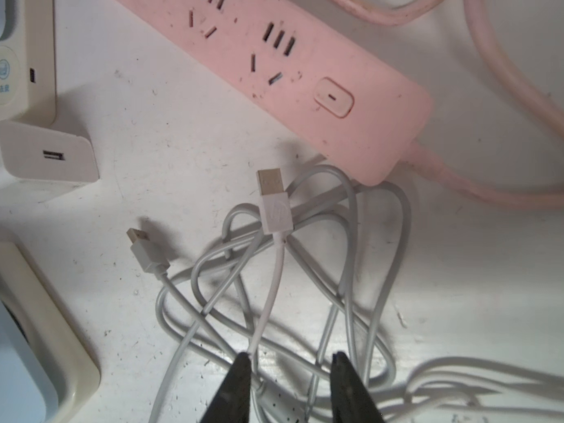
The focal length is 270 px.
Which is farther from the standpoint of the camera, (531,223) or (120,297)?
(120,297)

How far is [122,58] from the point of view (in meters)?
0.190

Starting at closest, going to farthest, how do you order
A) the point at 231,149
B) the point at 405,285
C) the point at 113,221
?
the point at 405,285 < the point at 231,149 < the point at 113,221

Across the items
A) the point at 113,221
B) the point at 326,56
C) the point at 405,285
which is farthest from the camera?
the point at 113,221

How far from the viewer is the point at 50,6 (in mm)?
201

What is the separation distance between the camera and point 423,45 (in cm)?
13.8

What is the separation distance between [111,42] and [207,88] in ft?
0.271

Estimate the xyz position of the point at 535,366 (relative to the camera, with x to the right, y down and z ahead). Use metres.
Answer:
(0.124, 0.070, 0.131)

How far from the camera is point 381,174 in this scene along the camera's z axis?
0.123 meters

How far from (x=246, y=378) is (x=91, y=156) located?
18.6cm

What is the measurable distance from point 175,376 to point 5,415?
11.2 cm

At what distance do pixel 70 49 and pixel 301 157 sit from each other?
0.616 ft

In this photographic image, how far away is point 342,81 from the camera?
0.397ft

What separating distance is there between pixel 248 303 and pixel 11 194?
0.518 feet

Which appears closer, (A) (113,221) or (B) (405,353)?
(B) (405,353)

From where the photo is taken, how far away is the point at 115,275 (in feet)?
0.651

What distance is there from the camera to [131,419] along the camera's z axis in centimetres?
19.9

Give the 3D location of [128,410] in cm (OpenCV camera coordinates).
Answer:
(-10.9, 13.2, 20.0)

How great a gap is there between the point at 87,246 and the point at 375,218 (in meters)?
0.201

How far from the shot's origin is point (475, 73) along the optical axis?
0.133 metres

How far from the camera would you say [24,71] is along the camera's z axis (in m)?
0.188

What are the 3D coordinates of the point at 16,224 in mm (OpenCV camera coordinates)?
(-209, 10, 222)

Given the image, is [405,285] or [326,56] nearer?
[326,56]
